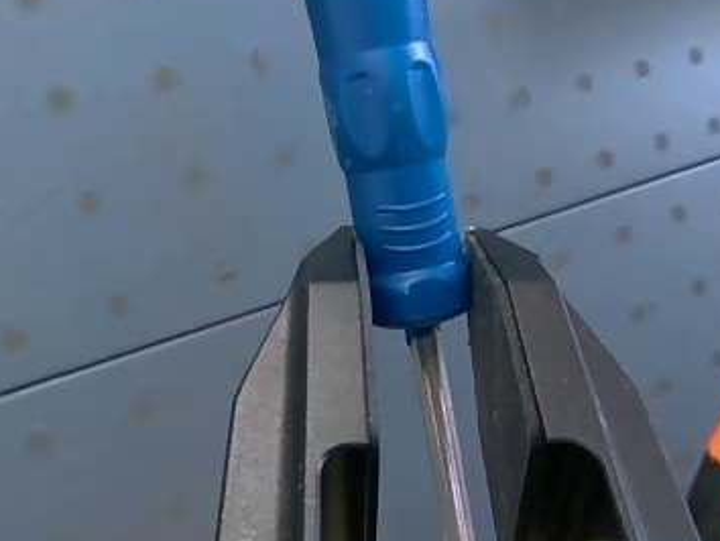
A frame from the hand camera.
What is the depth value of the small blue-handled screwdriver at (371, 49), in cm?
Approximately 11.3cm.

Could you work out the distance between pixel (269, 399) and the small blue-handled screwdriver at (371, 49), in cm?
I get 5.2cm.

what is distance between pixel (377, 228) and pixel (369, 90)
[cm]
Straight line: 2.0cm.

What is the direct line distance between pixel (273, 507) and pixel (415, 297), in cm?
Roughly 4.8cm in a straight line.

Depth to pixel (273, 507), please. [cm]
Around 7.9cm.

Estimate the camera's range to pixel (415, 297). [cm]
12.0cm from the camera.

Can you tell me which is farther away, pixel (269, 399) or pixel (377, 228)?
Looks like pixel (377, 228).

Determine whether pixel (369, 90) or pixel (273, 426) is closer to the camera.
Pixel (273, 426) is closer to the camera.

